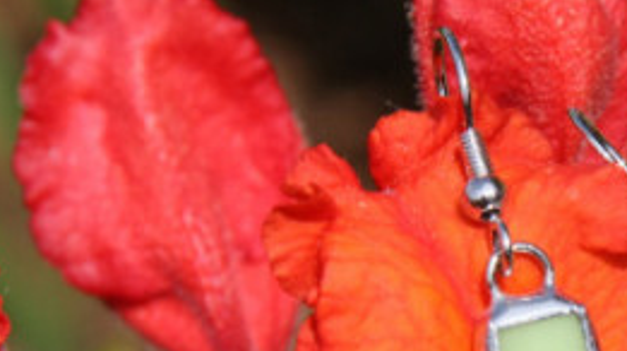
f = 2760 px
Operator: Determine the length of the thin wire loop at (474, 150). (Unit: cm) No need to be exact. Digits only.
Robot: 2
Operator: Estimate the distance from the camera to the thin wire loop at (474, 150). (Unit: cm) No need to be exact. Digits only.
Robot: 20
